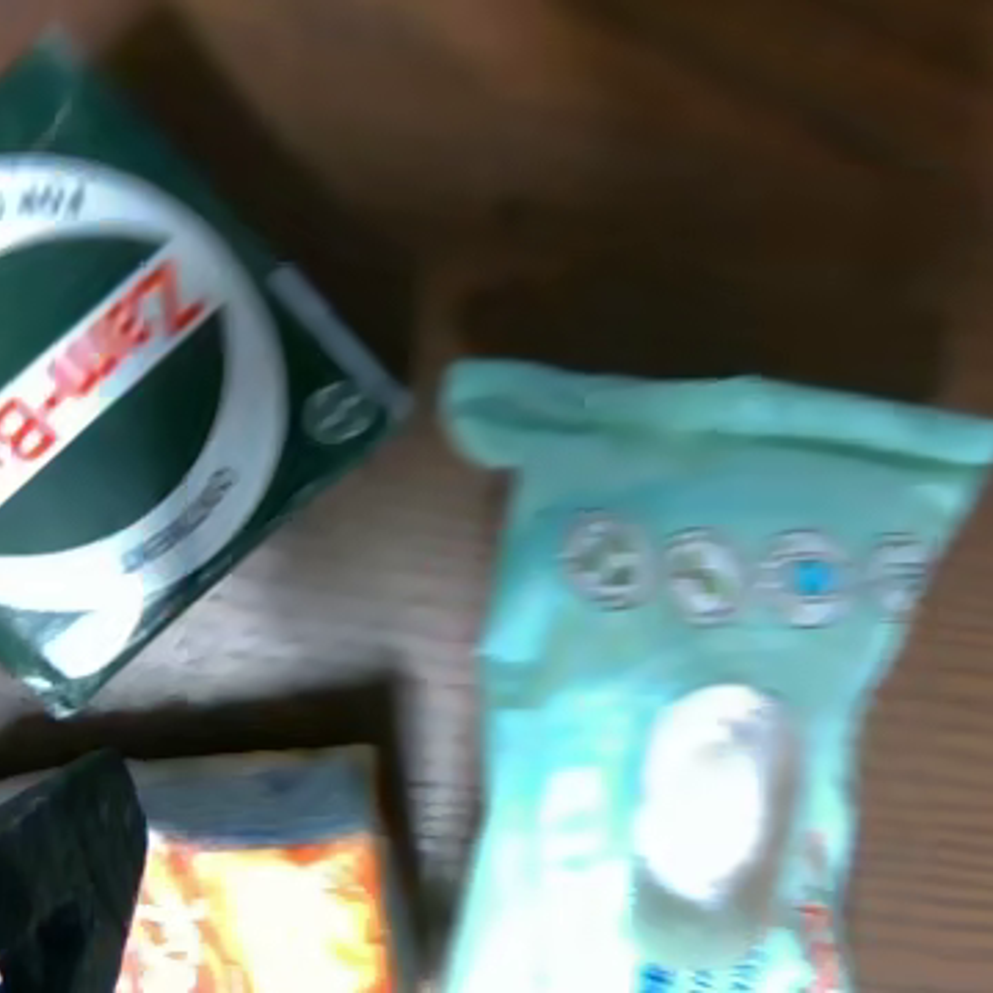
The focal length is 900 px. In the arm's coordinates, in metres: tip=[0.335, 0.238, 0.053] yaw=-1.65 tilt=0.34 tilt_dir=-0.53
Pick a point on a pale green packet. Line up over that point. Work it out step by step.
Pale green packet: pixel (710, 688)
Going straight down, the gripper lands at: (539, 704)
Error right in the picture ≈ 0.025 m
Error up in the picture ≈ 0.002 m
Picture right, in the arm's axes = (cos(yaw), sin(yaw)) = (cos(-1.65), sin(-1.65)) = (-0.079, -0.997)
Picture up, in the arm's axes = (-sin(yaw), cos(yaw)) = (0.997, -0.079)
Move = error right × picture right + error up × picture up = 0.025 × (-0.079, -0.997) + 0.002 × (0.997, -0.079) = (0.000, -0.025) m
New position = tip + move = (0.335, 0.238) + (0.000, -0.025) = (0.335, 0.213) m
Length of the move = √(0.000² + (-0.025)²) = 0.025 m
Lined up already (within 0.02 m)? 0.025 ≥ 0.02, so no
